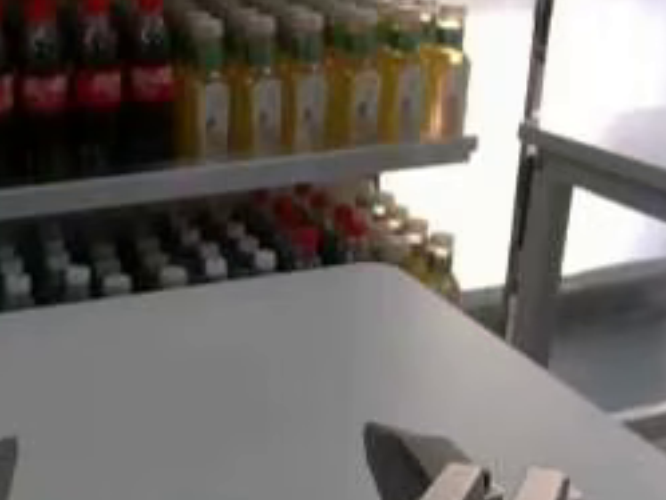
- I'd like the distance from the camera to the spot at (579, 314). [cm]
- about 247.8 cm
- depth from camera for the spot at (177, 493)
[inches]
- about 16.4 in
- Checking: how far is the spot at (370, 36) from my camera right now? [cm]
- about 123.7 cm
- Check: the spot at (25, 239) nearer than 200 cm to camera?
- yes
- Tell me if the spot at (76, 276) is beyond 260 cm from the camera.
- no
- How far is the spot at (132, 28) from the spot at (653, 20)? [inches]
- about 60.9 in
